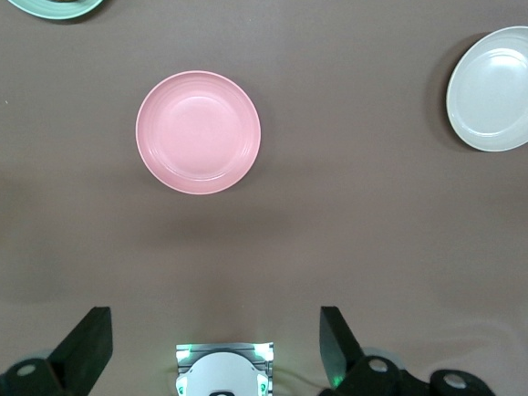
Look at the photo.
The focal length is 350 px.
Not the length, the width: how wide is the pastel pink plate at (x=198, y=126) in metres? 0.197
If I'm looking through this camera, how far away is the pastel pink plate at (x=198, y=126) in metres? 0.583
